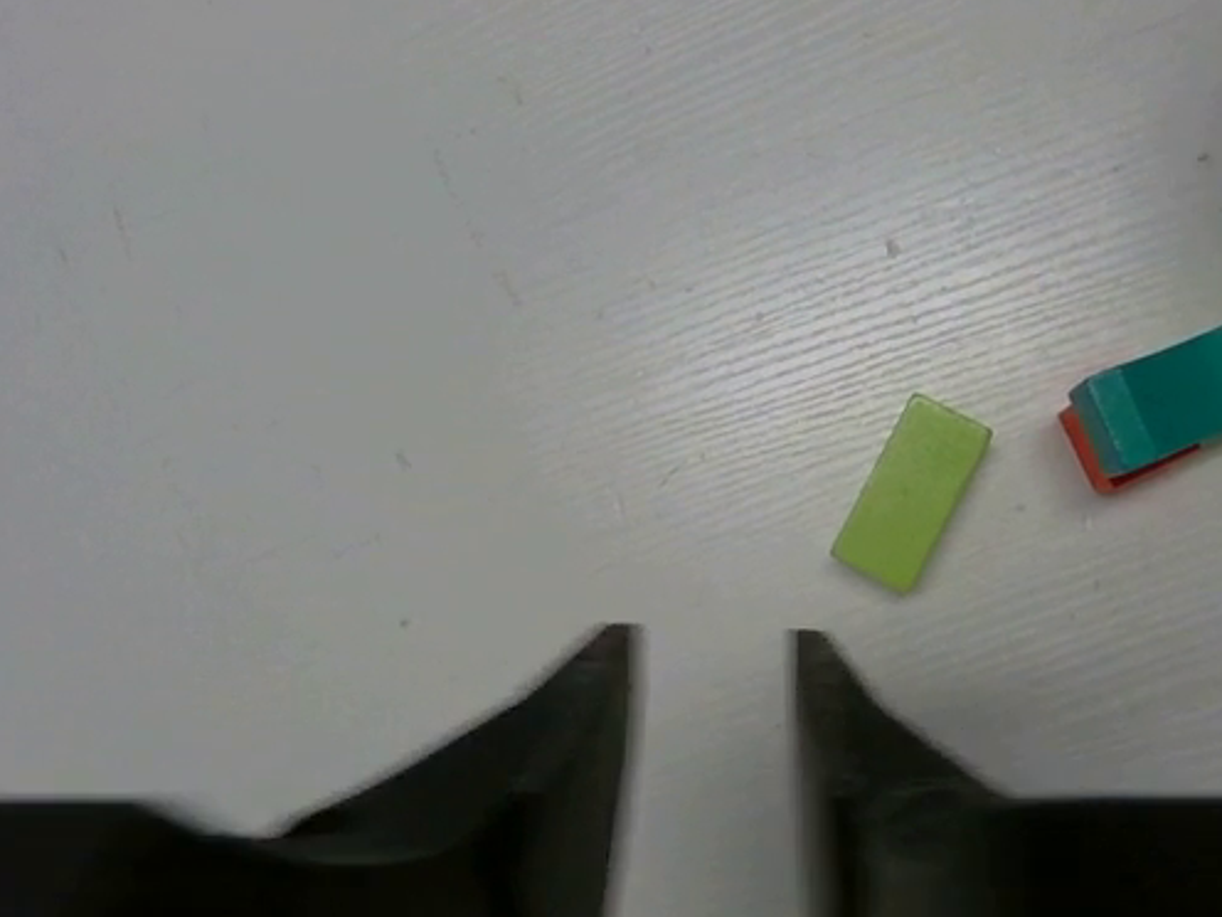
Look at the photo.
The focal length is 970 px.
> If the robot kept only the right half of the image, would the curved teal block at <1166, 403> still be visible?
yes
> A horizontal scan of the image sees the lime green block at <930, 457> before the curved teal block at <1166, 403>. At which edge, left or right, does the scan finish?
right
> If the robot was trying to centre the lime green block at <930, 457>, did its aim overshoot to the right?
no
